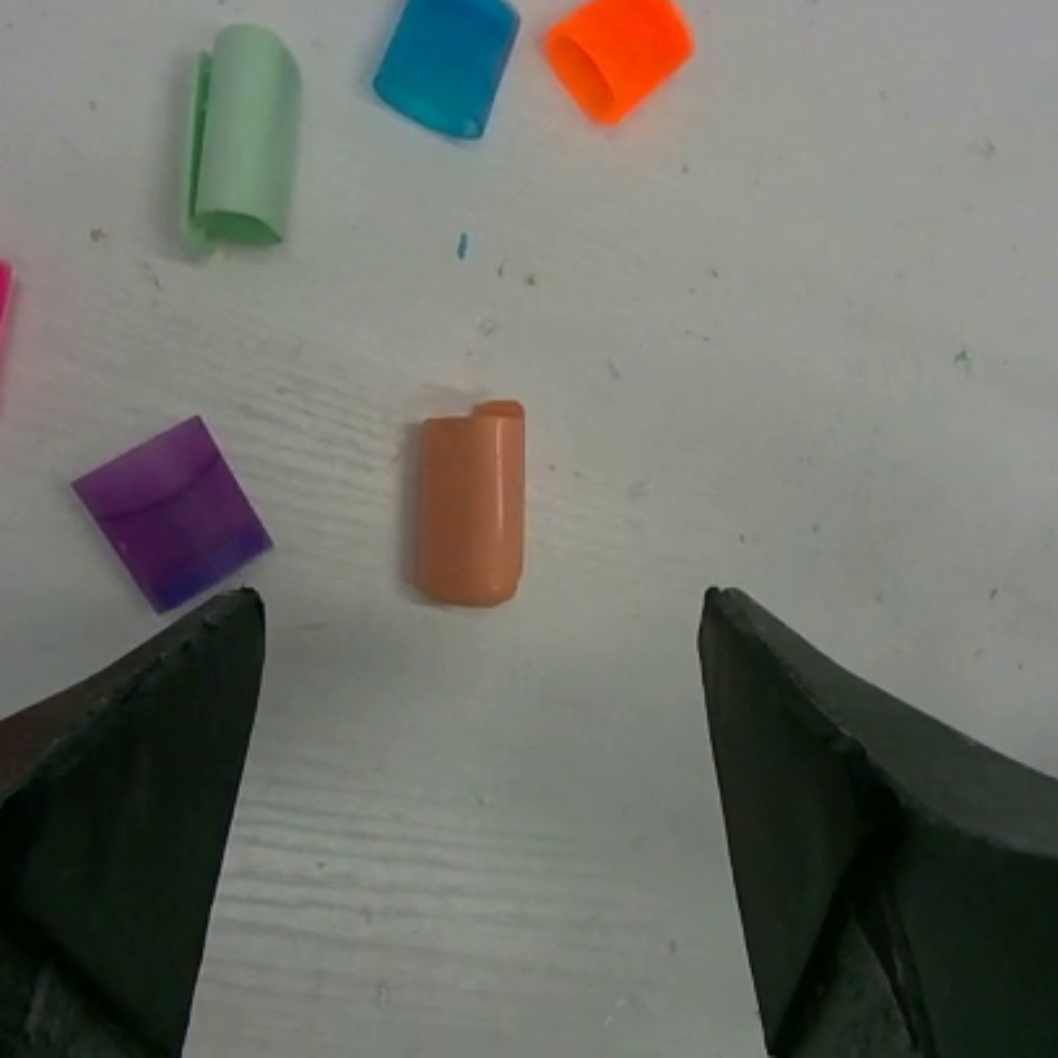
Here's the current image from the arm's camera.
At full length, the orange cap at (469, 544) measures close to four centimetres.
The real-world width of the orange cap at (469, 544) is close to two centimetres.
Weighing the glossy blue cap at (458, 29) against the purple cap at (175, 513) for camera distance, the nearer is the purple cap.
